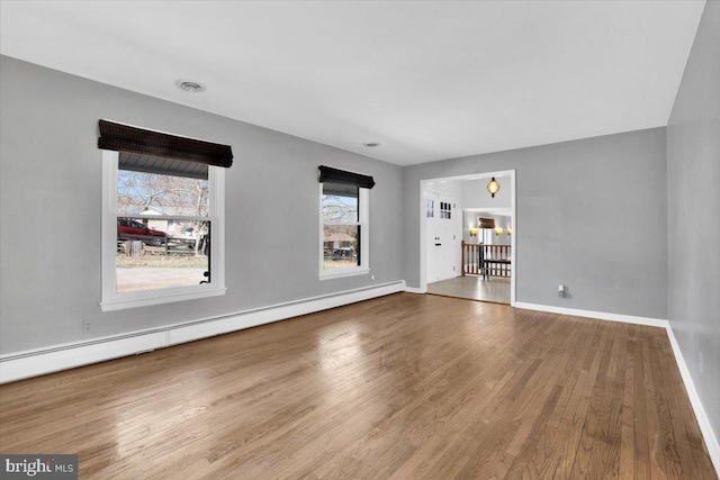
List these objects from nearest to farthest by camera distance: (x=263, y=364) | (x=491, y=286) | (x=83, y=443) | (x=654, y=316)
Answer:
(x=83, y=443)
(x=263, y=364)
(x=654, y=316)
(x=491, y=286)

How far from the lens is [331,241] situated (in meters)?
5.66

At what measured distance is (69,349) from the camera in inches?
117

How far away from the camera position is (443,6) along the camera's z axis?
213 cm

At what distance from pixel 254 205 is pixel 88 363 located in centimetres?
234

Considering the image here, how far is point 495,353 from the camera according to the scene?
3.42 meters

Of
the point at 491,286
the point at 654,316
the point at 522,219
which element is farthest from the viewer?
the point at 491,286

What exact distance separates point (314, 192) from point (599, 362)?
4061mm

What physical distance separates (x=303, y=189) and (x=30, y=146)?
2918 millimetres

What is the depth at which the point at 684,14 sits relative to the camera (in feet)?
7.15

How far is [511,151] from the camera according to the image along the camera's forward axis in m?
5.65

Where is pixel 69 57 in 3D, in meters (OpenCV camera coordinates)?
(-2.39, -1.50, 2.78)

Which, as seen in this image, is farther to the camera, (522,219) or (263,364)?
(522,219)

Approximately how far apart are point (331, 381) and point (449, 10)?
111 inches

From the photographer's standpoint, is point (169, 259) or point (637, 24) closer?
point (637, 24)

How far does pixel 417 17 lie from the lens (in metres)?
2.24

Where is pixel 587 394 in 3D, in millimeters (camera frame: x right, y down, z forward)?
(1735, 1174, 2576)

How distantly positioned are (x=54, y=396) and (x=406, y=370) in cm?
273

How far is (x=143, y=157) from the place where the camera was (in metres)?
3.50

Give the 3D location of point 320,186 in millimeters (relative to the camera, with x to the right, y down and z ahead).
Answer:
(-628, -849, 5320)

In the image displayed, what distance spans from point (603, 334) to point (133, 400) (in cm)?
490

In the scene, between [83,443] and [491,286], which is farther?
[491,286]

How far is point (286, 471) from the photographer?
5.65 feet
